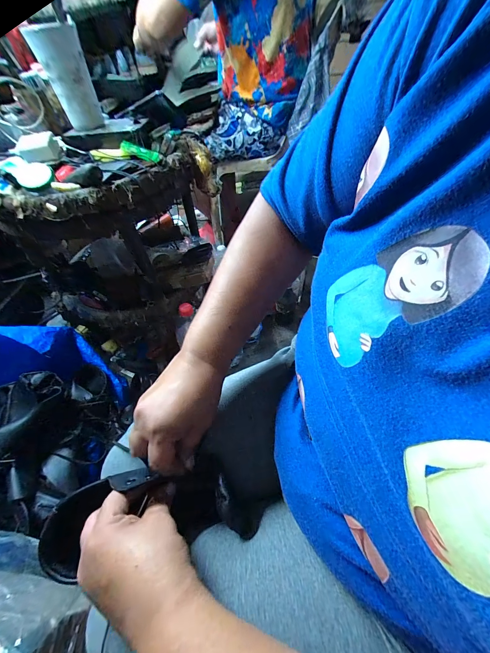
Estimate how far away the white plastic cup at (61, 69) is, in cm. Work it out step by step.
Opposite edges: (44, 23), (101, 127)
Actual size: about 21.1 cm
Apparent size = sqrt((101 - 44)^2 + (127 - 23)^2) = 119 px
Focal length: about 270 px
Depth = focal length * actual size / apparent size = 270 * 21.1 / 119 = 47.9 cm
